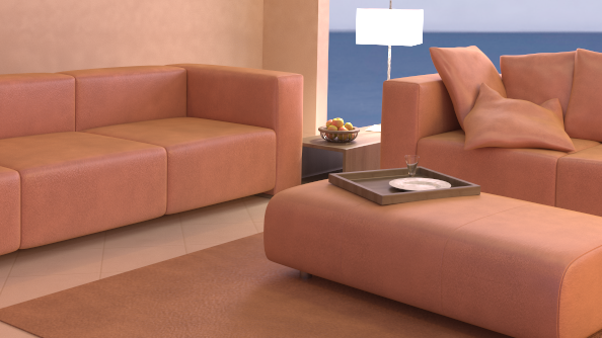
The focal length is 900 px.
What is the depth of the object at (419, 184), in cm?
347.3
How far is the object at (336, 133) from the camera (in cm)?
509.2
